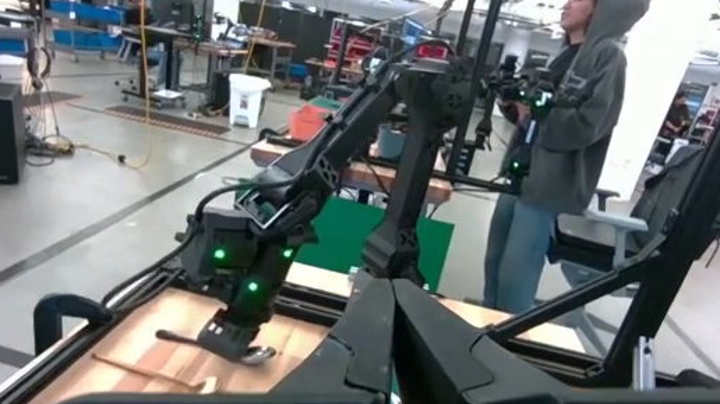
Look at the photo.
<question>Estimate how far from the lens the spot at pixel (69, 258) is.
Options: 0.83 meters | 3.80 meters | 2.29 meters | 1.38 meters</question>
<answer>2.29 meters</answer>
<question>What's the depth to the spot at pixel (141, 226)?
Options: 1.31 meters | 2.77 meters | 0.30 meters | 0.62 meters</question>
<answer>2.77 meters</answer>
<question>What's the distance between the spot at pixel (459, 174) and the spot at pixel (482, 376)?
Options: 7.22 meters | 3.66 meters | 1.85 meters | 0.94 meters</question>
<answer>1.85 meters</answer>
<question>Please give distance of the spot at pixel (144, 145) from the spot at pixel (78, 307).
Options: 11.79 meters | 19.94 meters | 6.98 meters | 4.13 meters</question>
<answer>4.13 meters</answer>
<question>Distance of the spot at pixel (31, 279) relative to the spot at pixel (69, 258)?
Options: 0.13 meters | 0.24 meters | 0.43 meters</question>
<answer>0.24 meters</answer>
<question>depth from camera for the spot at pixel (482, 376)
Options: 0.02 meters | 0.03 meters | 0.06 meters | 0.11 meters</question>
<answer>0.06 meters</answer>
<question>Farther one, the spot at pixel (459, 174) or the spot at pixel (78, 307)?
Options: the spot at pixel (78, 307) | the spot at pixel (459, 174)</question>
<answer>the spot at pixel (459, 174)</answer>
<question>Is the spot at pixel (144, 145) more than 2 meters from where the picture was taken?
Options: No | Yes</question>
<answer>Yes</answer>
